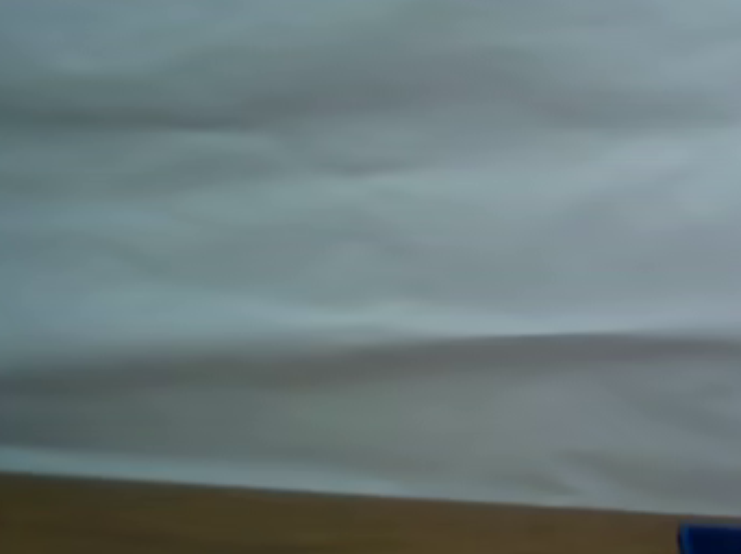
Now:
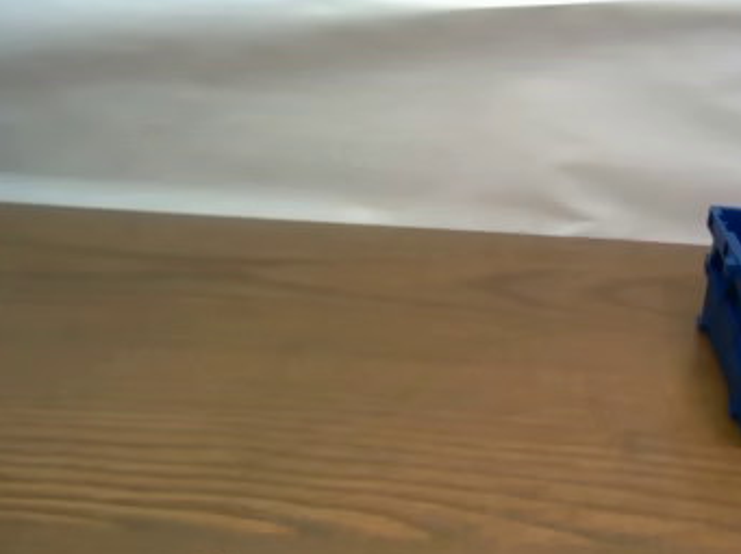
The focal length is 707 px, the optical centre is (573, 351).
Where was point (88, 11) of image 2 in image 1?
[158, 334]
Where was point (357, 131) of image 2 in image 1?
[379, 422]
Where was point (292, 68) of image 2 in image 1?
[326, 375]
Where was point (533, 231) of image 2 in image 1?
[530, 501]
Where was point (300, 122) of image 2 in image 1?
[330, 415]
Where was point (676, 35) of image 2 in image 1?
[653, 356]
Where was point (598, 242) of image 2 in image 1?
[588, 509]
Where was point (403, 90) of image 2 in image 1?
[419, 392]
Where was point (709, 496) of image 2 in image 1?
out of view
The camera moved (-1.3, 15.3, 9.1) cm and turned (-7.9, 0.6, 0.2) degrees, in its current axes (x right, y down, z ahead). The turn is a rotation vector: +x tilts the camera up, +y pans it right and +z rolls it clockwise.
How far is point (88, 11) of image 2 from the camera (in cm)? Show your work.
Same point in image 1: (158, 334)
Lens distortion: small
With the camera's turn undone = (158, 334) rotated by (7.9, -0.6, -0.2) degrees = (142, 237)
Shift in y = 237 - 11 = 226 px
Pixels from centre = 237 - 351 = -114 px
Depth = (focal length * move down - pixels from centre * move ahead) / shift = (707 * 15.3 - (-114) * 9.1) / 226 = (10817.1 - (-1037.4)) / 226 = 11854.5 / 226 = 52.5 cm
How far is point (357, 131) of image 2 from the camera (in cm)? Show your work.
Same point in image 1: (379, 422)
Lens distortion: small
With the camera's turn undone = (379, 422) rotated by (7.9, -0.6, -0.2) degrees = (372, 325)
Shift in y = 325 - 131 = 194 px
Pixels from centre = 325 - 351 = -26 px
Depth = (focal length * move down - pixels from centre * move ahead) / shift = (707 * 15.3 - (-26) * 9.1) / 194 = (10817.1 - (-236.6)) / 194 = 11053.7 / 194 = 57.0 cm
